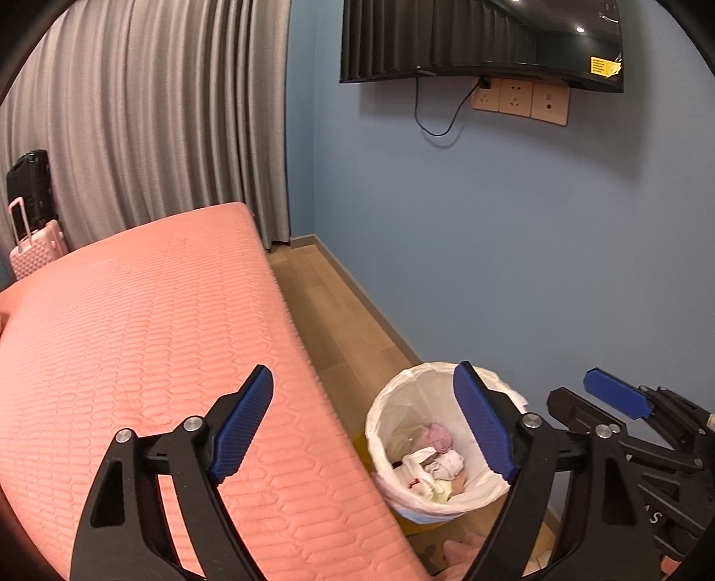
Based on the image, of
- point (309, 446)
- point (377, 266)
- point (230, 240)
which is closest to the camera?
point (309, 446)

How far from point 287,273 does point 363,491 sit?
4.519 ft

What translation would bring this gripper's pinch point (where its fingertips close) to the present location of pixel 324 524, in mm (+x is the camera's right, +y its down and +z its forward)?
(-42, 229, 100)

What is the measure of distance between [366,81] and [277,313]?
31.67 inches

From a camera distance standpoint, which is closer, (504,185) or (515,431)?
(515,431)

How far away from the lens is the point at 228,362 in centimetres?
41.2

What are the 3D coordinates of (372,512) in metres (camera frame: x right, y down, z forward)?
(0.014, 0.260, 0.250)

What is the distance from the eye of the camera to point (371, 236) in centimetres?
112.8

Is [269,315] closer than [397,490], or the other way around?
[397,490]

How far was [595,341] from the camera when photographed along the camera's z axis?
399 mm

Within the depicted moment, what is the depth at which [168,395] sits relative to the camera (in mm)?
338

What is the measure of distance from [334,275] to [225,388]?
1178 mm

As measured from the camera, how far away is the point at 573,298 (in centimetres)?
43.7

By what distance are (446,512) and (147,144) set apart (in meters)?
1.783

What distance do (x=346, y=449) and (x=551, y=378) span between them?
0.505 metres

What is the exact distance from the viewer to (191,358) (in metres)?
0.406

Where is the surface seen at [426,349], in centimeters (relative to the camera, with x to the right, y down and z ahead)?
(23.7, 20.5, 97.6)

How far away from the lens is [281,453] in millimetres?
301

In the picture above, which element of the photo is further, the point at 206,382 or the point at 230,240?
the point at 230,240

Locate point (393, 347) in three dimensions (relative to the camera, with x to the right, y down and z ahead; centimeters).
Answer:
(13.3, 22.5, 112.0)

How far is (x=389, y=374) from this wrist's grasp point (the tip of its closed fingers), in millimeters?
930

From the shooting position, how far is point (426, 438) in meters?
0.473

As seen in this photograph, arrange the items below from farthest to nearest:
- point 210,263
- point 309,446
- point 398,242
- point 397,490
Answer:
point 398,242 → point 210,263 → point 309,446 → point 397,490

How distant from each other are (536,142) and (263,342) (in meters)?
0.649

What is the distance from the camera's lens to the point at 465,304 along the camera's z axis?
0.741 m

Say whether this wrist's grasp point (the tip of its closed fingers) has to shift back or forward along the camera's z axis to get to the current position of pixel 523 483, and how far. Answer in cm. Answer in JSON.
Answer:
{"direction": "back", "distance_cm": 8.2}

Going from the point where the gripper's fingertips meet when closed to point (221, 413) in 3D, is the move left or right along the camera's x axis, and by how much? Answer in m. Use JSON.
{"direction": "left", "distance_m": 0.048}
